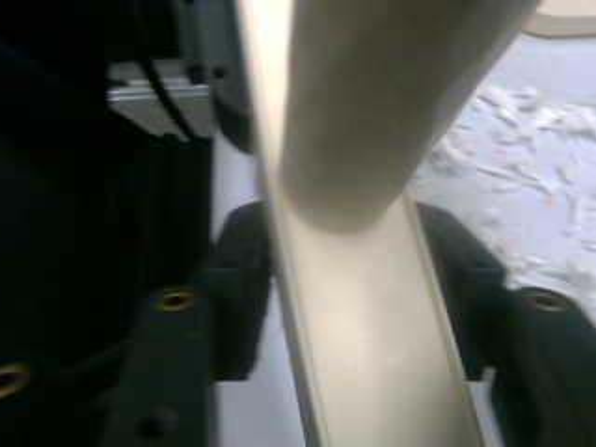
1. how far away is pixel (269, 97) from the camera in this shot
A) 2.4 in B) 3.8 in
B)
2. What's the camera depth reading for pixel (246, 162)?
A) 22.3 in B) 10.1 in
B)
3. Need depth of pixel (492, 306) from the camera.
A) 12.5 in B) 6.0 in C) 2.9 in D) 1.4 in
C)
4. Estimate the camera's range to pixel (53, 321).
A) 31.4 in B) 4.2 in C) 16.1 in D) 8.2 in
D)
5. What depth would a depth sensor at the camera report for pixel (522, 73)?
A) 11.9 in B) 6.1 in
A)
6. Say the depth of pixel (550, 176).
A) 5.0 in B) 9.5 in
B)
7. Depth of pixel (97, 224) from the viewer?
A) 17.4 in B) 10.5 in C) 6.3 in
B)
